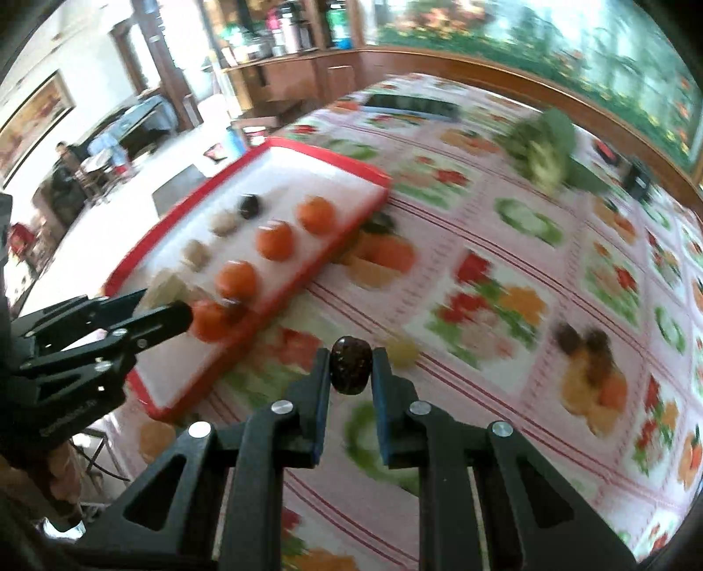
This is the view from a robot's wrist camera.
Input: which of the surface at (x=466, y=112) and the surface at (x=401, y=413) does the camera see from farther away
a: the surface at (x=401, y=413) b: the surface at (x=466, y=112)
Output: b
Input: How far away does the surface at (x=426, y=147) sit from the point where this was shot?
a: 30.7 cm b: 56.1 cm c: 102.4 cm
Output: a
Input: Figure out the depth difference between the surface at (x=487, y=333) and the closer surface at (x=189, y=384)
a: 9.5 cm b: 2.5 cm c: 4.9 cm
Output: b
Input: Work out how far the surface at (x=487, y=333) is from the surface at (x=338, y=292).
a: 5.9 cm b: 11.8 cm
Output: b
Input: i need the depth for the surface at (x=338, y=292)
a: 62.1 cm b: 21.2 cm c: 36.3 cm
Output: b
